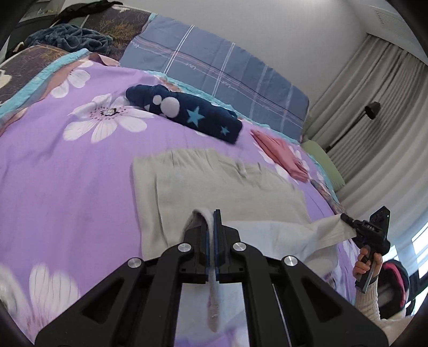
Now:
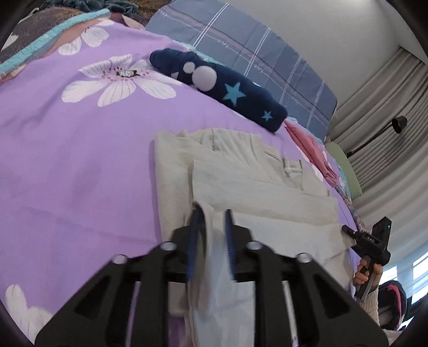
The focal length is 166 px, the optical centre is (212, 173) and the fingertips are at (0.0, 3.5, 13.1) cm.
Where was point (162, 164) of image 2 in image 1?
[139, 182]
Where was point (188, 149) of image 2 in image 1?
[153, 167]
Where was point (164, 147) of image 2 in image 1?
[139, 169]
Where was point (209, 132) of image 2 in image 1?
[169, 153]
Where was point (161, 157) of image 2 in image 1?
[138, 177]
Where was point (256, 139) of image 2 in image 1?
[210, 152]
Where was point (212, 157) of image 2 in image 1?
[173, 171]
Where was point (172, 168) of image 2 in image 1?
[145, 185]
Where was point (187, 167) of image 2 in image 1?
[154, 182]
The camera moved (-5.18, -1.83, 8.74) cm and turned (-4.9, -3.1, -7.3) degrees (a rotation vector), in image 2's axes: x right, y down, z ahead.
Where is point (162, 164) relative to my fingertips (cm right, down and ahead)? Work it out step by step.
Match in image 1: (139, 182)
Lens distortion: too large to triangulate
Depth by eye: about 15.3 cm
Right of the camera = (x - centre x) * depth / focal length = (162 - 212) * 15.3 / 166 = -4.6 cm
Down from the camera = (y - centre y) * depth / focal length = (164 - 173) * 15.3 / 166 = -0.8 cm
Offset = (right, down, depth) - fingertips = (-4.6, -0.8, 15.3) - (0.0, 3.5, 13.1) = (-4.6, -4.3, 2.2) cm
Between the fingers? no
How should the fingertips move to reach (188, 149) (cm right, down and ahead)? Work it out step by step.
Match in image 1: (153, 167)
Lens distortion: too large to triangulate
Depth by eye: about 17.8 cm
Right of the camera = (x - centre x) * depth / focal length = (188 - 212) * 17.8 / 166 = -2.6 cm
Down from the camera = (y - centre y) * depth / focal length = (149 - 173) * 17.8 / 166 = -2.6 cm
Offset = (right, down, depth) - fingertips = (-2.6, -2.6, 17.8) - (0.0, 3.5, 13.1) = (-2.6, -6.1, 4.7) cm
Between the fingers? no
